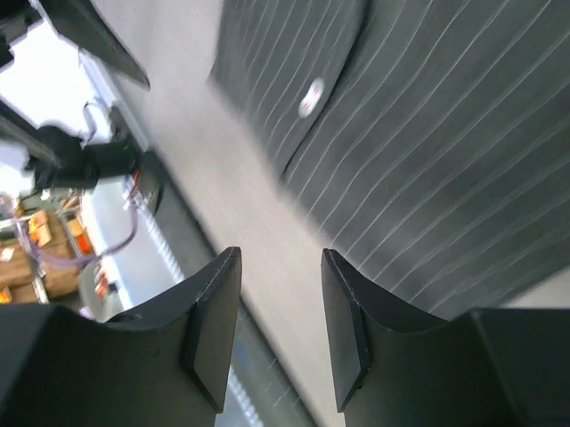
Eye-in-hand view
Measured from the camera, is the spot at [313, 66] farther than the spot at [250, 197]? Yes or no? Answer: no
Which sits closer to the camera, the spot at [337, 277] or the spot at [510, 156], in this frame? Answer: the spot at [337, 277]
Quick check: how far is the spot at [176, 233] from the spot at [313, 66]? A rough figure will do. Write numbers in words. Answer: thirty-five centimetres
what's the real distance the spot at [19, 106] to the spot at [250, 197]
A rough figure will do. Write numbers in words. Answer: sixty-five centimetres
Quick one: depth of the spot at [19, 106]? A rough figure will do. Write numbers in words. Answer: seventy centimetres
